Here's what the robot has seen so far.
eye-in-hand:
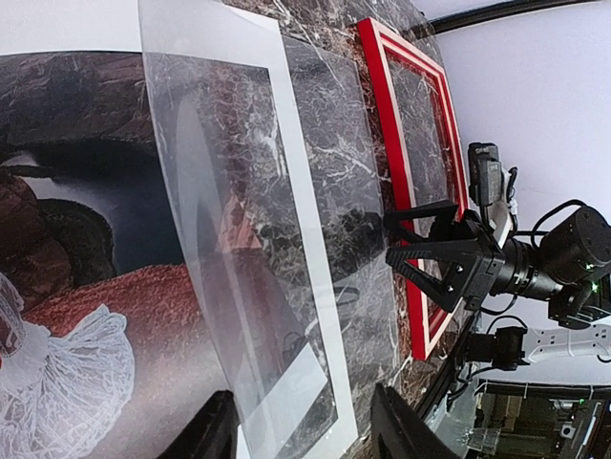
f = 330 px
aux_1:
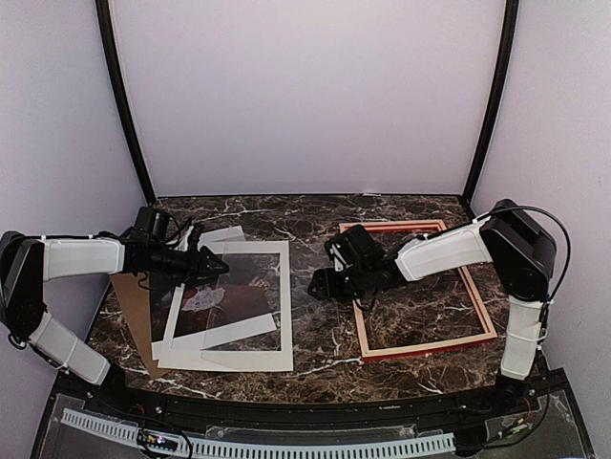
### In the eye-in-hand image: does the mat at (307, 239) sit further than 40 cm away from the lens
No.

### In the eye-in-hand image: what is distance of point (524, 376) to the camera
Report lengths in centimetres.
70.6 cm.

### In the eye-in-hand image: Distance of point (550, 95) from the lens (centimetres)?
57.5 cm.

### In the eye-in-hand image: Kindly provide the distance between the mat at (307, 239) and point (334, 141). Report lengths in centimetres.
9.7 cm.

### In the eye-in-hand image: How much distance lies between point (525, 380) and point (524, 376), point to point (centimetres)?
1.8 cm.

